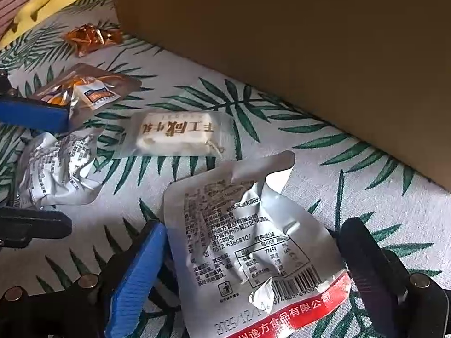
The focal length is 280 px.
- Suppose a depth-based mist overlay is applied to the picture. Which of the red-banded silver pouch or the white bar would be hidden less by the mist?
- The red-banded silver pouch
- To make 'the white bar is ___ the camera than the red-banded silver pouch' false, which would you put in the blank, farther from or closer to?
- Closer to
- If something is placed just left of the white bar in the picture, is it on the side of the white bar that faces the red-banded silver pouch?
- No
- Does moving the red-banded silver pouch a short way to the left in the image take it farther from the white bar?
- No
